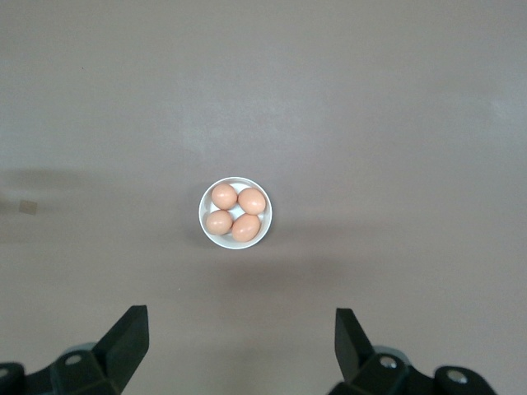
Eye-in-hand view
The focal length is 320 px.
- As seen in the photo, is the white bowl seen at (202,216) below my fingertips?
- no
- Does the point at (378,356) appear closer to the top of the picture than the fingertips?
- no
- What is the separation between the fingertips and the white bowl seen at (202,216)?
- 14.6 inches
